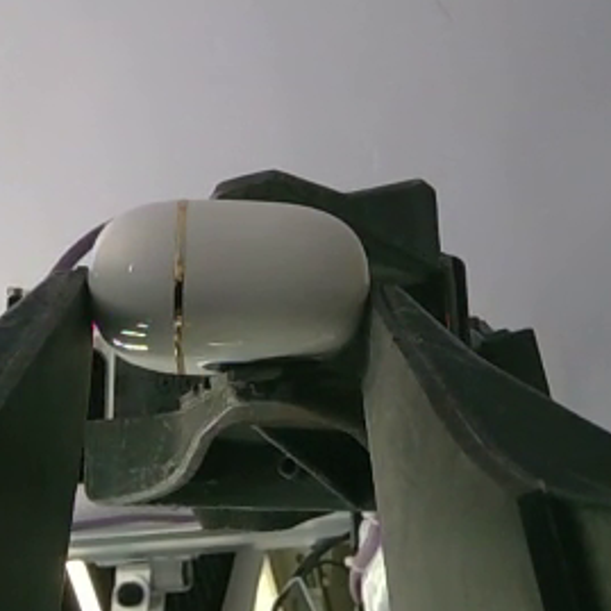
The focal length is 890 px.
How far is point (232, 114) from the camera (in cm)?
67.5
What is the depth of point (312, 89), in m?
0.660
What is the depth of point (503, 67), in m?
0.636
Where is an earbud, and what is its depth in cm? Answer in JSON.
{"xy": [212, 282], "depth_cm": 13.6}
